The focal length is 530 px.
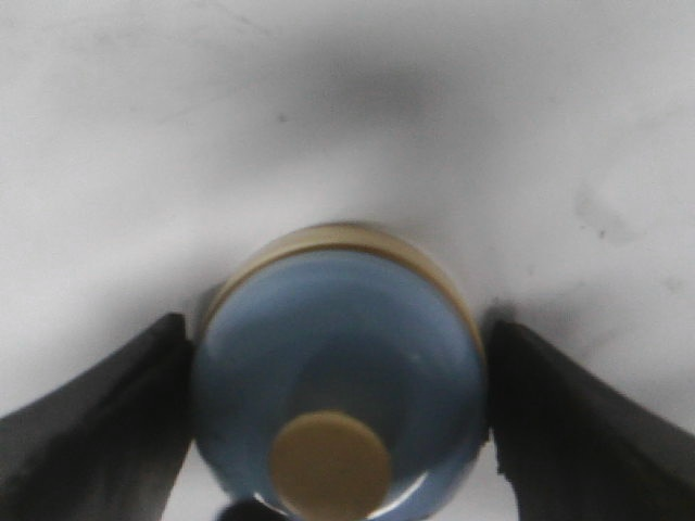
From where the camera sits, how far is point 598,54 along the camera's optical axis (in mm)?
111

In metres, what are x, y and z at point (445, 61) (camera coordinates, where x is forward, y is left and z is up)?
(0.112, -0.020, 0.037)

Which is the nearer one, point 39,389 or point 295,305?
point 295,305

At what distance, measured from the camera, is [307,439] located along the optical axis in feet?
0.261

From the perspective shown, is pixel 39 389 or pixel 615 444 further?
pixel 39 389

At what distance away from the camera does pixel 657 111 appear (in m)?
0.113

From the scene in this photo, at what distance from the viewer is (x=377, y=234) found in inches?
4.46

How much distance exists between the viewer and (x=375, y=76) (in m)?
0.113

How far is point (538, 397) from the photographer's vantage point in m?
0.093

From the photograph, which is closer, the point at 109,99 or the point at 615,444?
the point at 615,444

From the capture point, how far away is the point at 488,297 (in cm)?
12.1

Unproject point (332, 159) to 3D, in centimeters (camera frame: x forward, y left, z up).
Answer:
(11.6, 0.3, 1.7)

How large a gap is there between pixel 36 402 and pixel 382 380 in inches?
2.02

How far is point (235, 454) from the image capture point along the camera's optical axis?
0.090 meters

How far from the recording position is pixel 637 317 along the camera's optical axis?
121 millimetres

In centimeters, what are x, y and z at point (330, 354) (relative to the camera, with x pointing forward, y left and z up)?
(8.7, 0.3, -1.9)

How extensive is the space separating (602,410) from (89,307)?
107 mm

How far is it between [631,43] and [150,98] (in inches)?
3.99

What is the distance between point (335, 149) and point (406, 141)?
0.016 metres
